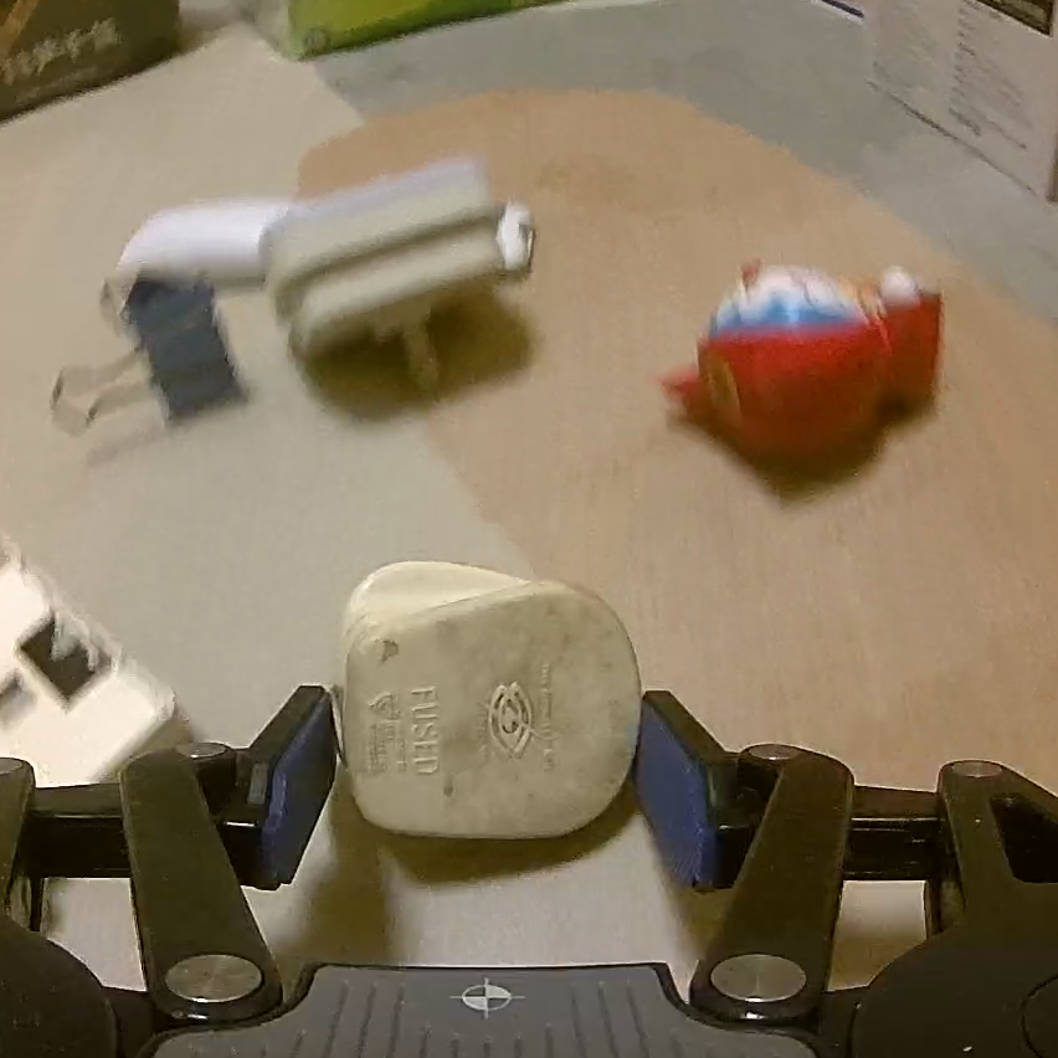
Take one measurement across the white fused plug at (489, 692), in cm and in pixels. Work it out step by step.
Physical size ≈ 4.0 cm
Opposite edges: (477, 841), (500, 572)
Size in pixels = √((500 - 477)² + (841 - 572)²) = 270 px
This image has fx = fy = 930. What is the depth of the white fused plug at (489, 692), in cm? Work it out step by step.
Depth = focal length × physical size / size in pixels = 930 × 4.0 / 270 = 13.8 cm
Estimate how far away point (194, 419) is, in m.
0.258
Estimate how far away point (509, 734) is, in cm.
13.1
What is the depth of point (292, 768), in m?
0.110
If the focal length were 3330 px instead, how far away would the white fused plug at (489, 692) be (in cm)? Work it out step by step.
Depth = focal length × physical size / size in pixels = 3330 × 4.0 / 270 = 49.3 cm
